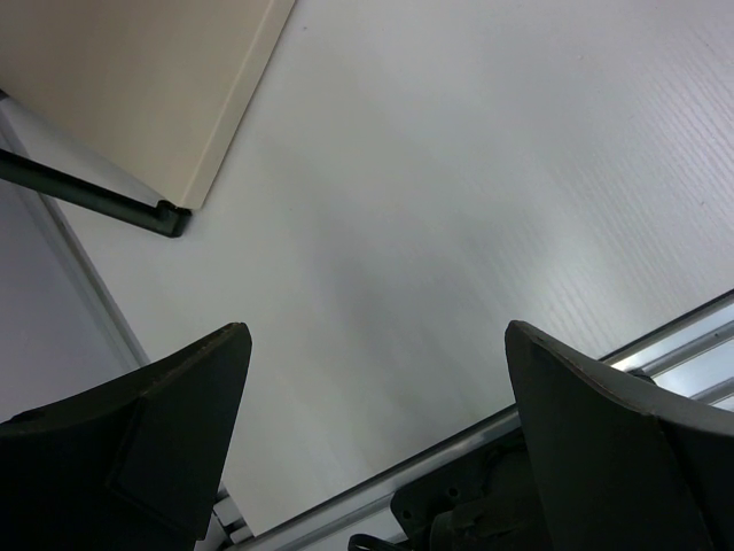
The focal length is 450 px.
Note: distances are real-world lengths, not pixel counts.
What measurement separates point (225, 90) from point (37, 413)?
0.285 metres

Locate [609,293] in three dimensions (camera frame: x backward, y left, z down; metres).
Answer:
(-0.281, -0.149, 0.011)

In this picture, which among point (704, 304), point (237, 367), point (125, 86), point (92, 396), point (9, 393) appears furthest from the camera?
point (9, 393)

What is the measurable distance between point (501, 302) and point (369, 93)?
0.169 m

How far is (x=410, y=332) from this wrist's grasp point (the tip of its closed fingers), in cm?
17.2

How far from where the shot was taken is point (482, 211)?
297mm

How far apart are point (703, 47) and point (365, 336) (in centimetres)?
27.2

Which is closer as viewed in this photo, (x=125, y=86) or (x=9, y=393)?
(x=125, y=86)

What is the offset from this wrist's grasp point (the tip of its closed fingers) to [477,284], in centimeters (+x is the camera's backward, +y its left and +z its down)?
(-15.3, -7.0, -1.4)

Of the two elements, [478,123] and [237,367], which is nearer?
[237,367]

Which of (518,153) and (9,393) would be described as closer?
(518,153)

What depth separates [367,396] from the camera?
1.089 ft

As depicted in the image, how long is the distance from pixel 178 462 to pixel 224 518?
14.24 inches

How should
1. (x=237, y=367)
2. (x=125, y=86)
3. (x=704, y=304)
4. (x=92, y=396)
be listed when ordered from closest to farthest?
1. (x=92, y=396)
2. (x=237, y=367)
3. (x=704, y=304)
4. (x=125, y=86)

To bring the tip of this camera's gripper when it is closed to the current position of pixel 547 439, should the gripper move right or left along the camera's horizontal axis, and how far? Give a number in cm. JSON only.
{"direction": "right", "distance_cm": 4.3}

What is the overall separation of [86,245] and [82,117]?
0.108m

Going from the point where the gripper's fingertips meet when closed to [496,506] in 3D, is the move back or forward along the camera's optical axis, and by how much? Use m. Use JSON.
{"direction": "forward", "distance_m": 0.052}

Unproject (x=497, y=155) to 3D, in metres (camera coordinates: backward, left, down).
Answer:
(-0.291, -0.081, -0.078)

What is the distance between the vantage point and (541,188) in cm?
28.5

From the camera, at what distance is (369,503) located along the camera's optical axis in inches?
13.49

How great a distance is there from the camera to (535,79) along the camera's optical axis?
280 millimetres

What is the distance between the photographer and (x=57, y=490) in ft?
0.205

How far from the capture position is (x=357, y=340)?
1.082ft

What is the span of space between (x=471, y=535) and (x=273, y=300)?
0.214 m

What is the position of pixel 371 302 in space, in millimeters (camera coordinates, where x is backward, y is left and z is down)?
(-324, 1, 19)

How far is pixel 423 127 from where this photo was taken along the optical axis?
30.2 centimetres

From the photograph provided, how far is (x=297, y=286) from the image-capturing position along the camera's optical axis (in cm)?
33.8
